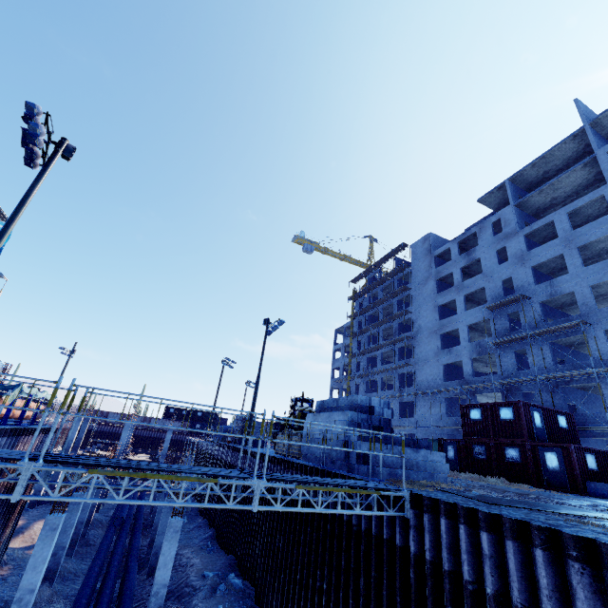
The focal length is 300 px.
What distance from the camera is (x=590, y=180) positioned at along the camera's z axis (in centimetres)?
3077

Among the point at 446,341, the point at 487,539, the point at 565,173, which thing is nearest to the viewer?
the point at 487,539

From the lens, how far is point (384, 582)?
7734 millimetres

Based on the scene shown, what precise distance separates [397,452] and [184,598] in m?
12.8

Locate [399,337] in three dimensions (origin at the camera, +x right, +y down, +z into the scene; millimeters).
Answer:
(13829, 4885, 44031)

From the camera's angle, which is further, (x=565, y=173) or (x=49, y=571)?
(x=565, y=173)

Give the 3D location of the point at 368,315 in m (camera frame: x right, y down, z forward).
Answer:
(11.85, 2.19, 56.19)

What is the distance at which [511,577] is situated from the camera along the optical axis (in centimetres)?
532

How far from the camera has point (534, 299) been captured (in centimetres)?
2973

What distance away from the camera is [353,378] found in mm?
53750

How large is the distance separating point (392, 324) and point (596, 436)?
2790 cm

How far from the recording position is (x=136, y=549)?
59.8 feet

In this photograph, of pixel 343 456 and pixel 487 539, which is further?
pixel 343 456

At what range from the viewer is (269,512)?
15.2 metres

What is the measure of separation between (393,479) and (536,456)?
14.8 m

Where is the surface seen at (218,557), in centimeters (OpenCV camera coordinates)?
(-520, 1550, 1861)

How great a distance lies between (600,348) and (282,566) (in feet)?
91.5

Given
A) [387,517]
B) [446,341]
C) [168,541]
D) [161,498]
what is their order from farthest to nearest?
[446,341], [161,498], [168,541], [387,517]

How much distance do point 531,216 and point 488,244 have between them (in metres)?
5.86

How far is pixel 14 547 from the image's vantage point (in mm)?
21078

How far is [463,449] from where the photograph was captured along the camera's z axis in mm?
23641

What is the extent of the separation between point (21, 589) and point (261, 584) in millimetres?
9538

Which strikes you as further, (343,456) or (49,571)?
(49,571)
